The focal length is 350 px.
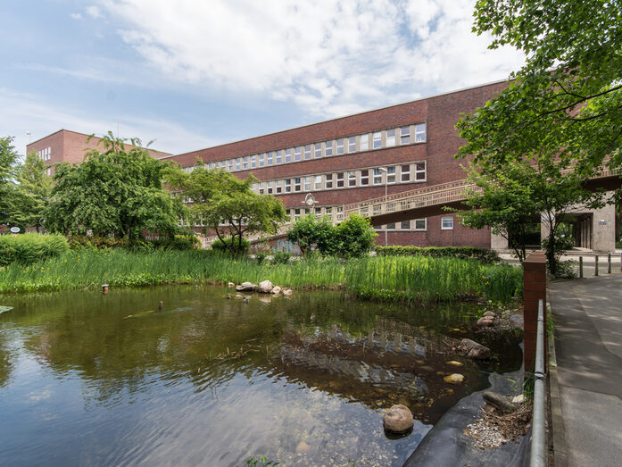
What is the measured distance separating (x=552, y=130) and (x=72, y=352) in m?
11.2

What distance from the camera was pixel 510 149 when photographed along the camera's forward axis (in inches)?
312

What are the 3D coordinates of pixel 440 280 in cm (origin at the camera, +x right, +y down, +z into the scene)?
(346, 126, 912)

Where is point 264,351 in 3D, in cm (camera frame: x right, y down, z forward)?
(-75, 193, 572)

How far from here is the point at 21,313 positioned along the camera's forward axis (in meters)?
8.36

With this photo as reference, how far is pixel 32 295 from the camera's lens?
10673 mm

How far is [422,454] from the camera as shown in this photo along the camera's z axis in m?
2.92

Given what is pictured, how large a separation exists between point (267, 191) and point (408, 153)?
1663 cm

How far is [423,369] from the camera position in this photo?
15.7ft

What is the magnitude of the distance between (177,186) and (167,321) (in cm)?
1596

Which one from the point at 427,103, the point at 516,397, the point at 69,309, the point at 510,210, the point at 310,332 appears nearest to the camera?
the point at 516,397

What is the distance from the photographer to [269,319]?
7.81m

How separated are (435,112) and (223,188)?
19.1 meters

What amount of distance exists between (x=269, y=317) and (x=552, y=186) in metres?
10.0

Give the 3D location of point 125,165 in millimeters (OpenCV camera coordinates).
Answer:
(-9609, -3524, 18303)

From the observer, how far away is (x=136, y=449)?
127 inches

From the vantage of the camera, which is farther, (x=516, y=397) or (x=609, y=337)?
(x=609, y=337)

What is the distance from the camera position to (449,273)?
9521mm

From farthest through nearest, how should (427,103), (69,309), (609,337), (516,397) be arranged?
1. (427,103)
2. (69,309)
3. (609,337)
4. (516,397)

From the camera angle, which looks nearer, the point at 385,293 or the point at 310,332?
the point at 310,332

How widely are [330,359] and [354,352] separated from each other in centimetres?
49

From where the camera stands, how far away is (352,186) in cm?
3267

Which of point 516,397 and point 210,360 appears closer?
point 516,397
